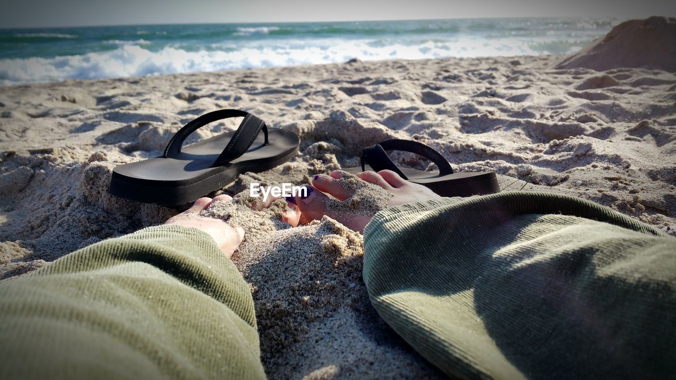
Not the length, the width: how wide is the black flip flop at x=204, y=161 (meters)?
~0.082 m
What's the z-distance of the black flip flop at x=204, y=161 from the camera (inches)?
~20.6 in
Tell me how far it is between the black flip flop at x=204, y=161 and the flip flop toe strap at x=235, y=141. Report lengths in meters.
~0.044 m
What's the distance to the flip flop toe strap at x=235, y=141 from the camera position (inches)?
~20.4 in
